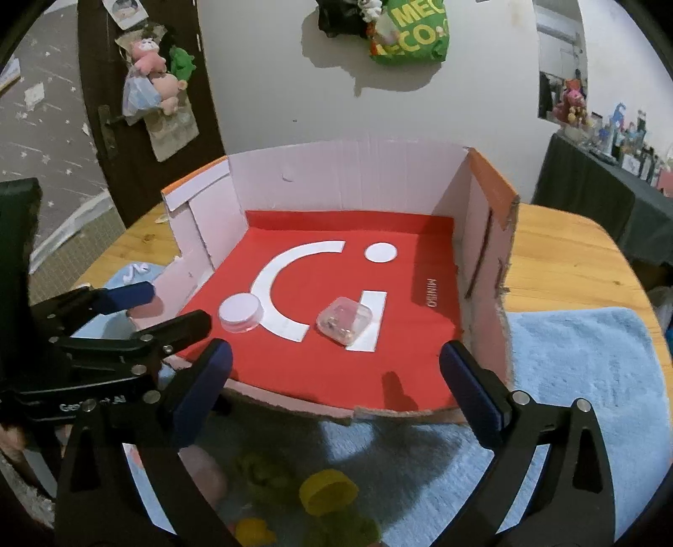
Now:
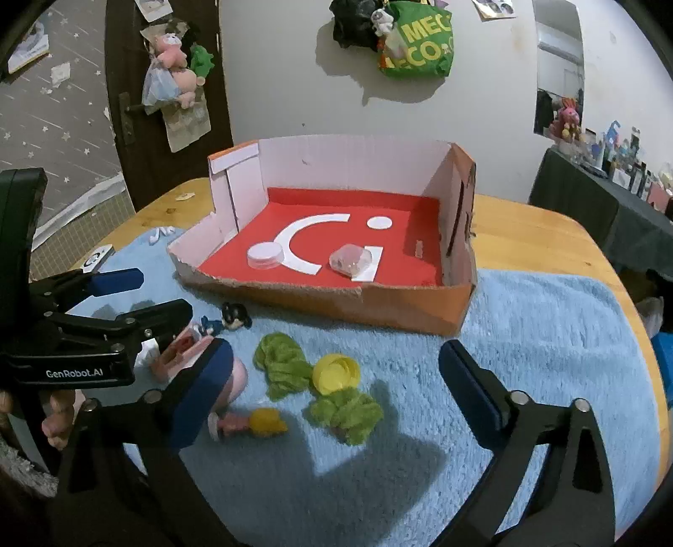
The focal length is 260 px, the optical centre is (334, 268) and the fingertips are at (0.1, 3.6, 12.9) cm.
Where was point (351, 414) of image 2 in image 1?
[345, 544]
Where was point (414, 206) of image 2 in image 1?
[423, 227]
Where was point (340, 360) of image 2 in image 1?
[333, 485]
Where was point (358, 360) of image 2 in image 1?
[355, 470]
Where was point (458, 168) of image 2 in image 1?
[482, 185]
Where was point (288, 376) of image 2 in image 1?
[272, 495]
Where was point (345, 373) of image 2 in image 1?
[339, 497]
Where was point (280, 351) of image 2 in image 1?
[260, 469]
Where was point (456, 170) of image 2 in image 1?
[478, 185]
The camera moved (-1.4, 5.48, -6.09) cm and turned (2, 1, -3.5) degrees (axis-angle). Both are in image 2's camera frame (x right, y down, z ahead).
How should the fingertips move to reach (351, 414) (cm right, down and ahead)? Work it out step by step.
In image 1: (345, 544)
Lens distortion: too large to triangulate
Depth ~ 12.6 cm
Right of the camera ~ 0.9 cm
Down from the camera ~ 8.0 cm
Offset = (right, down, depth) - fingertips = (0.9, 8.0, 12.6) - (0.1, 3.6, 12.9) = (0.8, 4.4, -0.3) cm
Would the fingertips close on that exact spot? no
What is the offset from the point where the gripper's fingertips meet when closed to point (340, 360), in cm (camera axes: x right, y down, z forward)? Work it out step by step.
In image 1: (333, 485)
Lens distortion: too large to triangulate
Depth ~ 15.9 cm
Right of the camera ~ 0.4 cm
Down from the camera ~ 5.9 cm
Offset = (right, down, depth) - fingertips = (0.4, 5.9, 15.9) - (0.1, 3.6, 12.9) = (0.3, 2.3, 3.0) cm
Would the fingertips close on that exact spot? no
